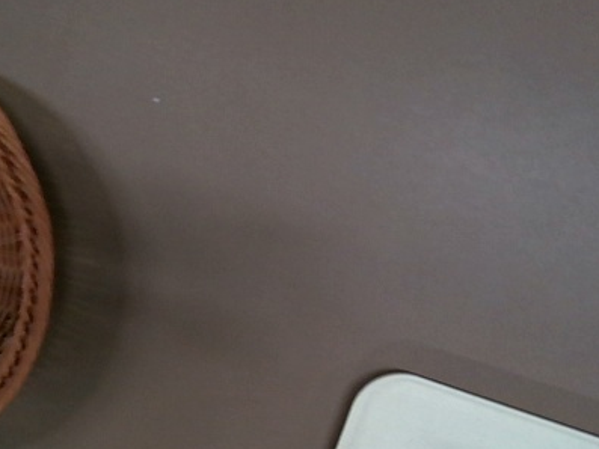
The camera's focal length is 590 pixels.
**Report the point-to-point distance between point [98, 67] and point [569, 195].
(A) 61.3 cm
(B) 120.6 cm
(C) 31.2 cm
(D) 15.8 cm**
C

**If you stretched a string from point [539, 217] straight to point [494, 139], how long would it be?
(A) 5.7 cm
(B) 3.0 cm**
A

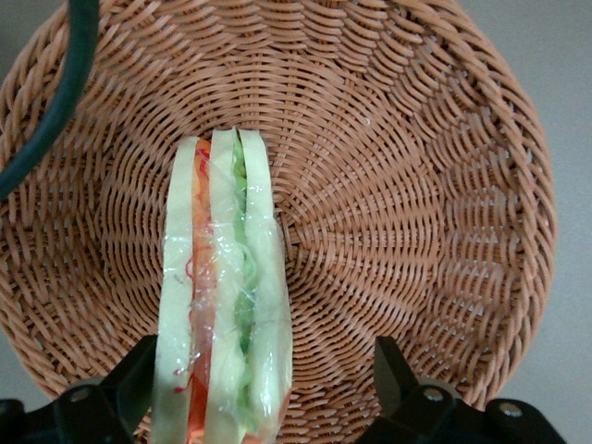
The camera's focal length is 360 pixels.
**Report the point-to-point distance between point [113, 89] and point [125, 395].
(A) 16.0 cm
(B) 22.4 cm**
A

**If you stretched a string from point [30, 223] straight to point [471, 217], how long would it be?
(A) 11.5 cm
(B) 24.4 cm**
B

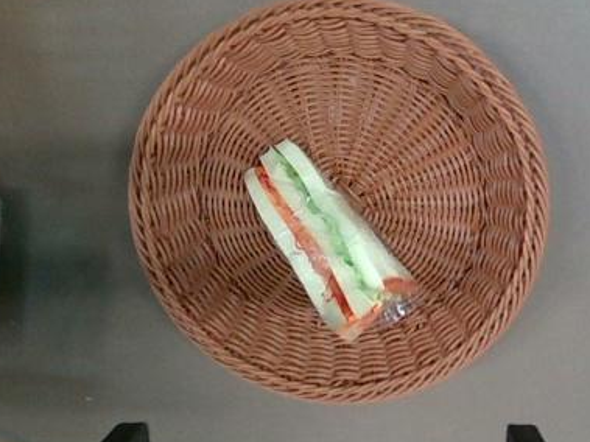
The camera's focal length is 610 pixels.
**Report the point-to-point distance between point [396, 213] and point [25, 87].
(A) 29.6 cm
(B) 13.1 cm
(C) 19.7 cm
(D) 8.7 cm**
A

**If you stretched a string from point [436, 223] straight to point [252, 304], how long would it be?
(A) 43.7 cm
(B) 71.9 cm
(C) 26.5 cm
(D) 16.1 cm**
D

